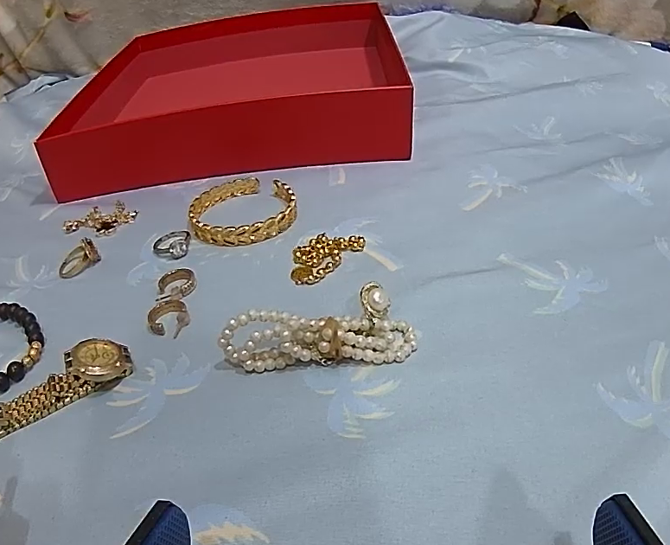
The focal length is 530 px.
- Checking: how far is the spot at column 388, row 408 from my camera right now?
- roughly 6.6 inches
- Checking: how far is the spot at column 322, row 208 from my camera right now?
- roughly 11.1 inches
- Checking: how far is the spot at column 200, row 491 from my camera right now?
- roughly 5.8 inches
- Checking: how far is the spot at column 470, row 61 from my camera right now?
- roughly 17.9 inches
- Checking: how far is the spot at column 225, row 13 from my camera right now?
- roughly 23.3 inches
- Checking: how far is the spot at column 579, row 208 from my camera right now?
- roughly 10.5 inches
